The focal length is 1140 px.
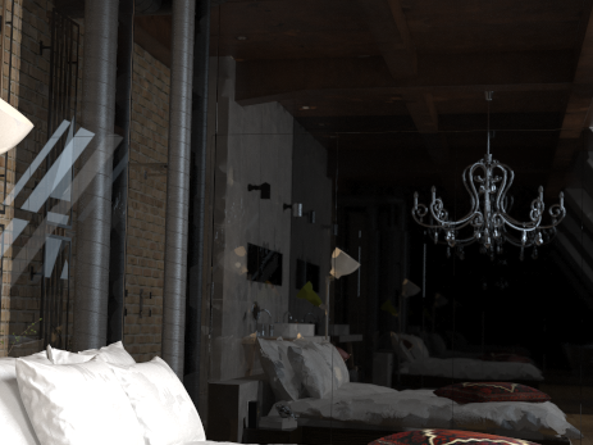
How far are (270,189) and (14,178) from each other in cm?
236

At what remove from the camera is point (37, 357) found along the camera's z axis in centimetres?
412

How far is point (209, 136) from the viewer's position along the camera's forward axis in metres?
6.70

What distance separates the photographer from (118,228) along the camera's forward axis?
5.69 m

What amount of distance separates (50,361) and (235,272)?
2364 millimetres

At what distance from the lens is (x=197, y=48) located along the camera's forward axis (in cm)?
676

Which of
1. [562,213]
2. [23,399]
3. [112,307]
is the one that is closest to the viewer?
[23,399]

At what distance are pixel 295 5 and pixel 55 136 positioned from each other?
7.42 feet

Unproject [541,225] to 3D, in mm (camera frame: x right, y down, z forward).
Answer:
(1313, 16, 6318)

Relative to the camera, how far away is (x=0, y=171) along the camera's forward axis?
4.33 meters

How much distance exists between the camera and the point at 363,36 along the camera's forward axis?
6.58 m

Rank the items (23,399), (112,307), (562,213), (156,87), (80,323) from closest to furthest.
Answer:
1. (23,399)
2. (80,323)
3. (112,307)
4. (562,213)
5. (156,87)

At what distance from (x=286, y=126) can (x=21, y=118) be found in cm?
351

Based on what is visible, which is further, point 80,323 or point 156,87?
point 156,87

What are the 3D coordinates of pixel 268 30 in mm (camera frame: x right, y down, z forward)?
(-169, -1125, 6693)

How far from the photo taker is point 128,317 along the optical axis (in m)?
6.69

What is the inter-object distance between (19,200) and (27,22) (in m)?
0.73

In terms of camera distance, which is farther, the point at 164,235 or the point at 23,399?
the point at 164,235

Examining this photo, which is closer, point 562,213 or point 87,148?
point 87,148

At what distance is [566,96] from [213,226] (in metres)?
2.09

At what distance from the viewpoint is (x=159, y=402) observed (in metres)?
4.40

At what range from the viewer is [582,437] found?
20.3ft

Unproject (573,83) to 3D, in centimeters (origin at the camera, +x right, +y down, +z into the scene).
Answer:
(149, -75, 635)
